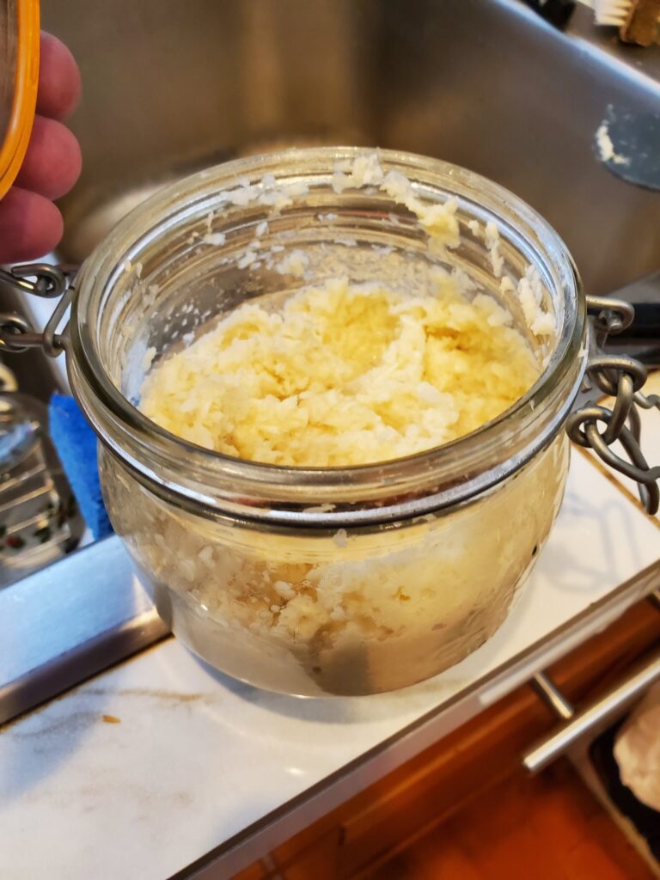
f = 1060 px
Assess if the blue sponge at pixel (78, 461) is at a larger distance from the camera than the jar mouth opening at pixel (326, 481).
Answer:
Yes.
Checking: how far is the point at (247, 359) from my camera right now? No need to be exact.
Answer:
~257 mm.
Guess how far the point at (149, 59) is from the lens. No need to be exact.
Answer:
~417 mm.
How far away from the viewer does the point at (46, 714) sit? No need to be exact.
Answer:
~240 mm.
